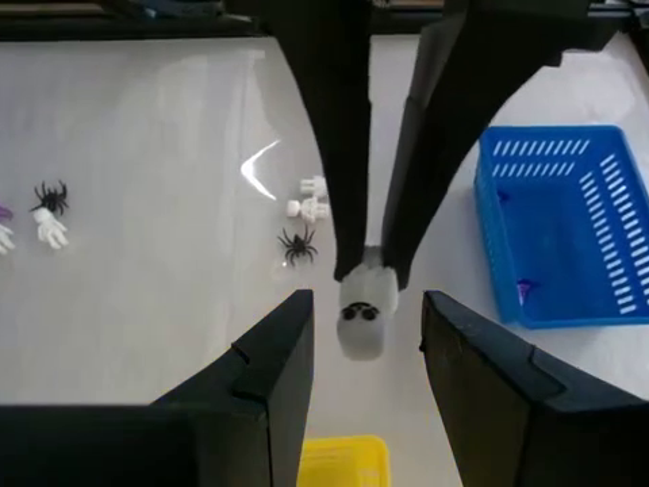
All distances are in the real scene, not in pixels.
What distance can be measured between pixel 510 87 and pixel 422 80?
24 millimetres

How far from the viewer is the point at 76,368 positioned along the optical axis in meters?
0.31

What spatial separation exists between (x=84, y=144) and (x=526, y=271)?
385mm

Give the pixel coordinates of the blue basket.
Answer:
(584, 232)

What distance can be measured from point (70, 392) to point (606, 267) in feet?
1.31

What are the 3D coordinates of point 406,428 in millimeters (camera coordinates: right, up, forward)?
(55, -124, 293)

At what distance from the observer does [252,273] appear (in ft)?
1.11

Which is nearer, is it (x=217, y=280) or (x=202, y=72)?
(x=217, y=280)

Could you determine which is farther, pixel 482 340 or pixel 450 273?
pixel 450 273

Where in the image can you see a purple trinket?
(522, 290)

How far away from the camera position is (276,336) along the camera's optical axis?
0.261 feet

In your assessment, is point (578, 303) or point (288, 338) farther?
point (578, 303)

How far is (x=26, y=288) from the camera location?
33.2cm

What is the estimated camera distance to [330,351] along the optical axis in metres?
0.31

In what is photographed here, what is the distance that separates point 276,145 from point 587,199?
0.27 meters

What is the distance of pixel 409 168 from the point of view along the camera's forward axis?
0.340ft

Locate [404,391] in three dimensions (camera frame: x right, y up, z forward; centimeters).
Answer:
(5.6, -10.3, 30.3)

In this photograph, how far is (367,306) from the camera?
107 millimetres

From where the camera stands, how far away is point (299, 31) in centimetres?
8.4
